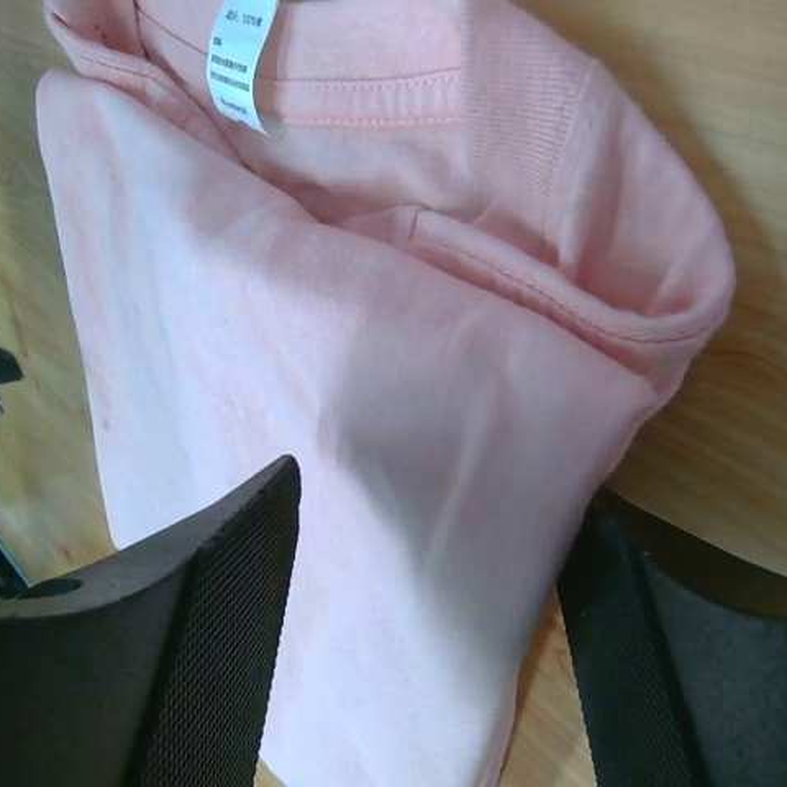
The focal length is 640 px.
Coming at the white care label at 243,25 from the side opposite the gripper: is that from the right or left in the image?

left

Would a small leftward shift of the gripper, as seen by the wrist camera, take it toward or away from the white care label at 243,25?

toward

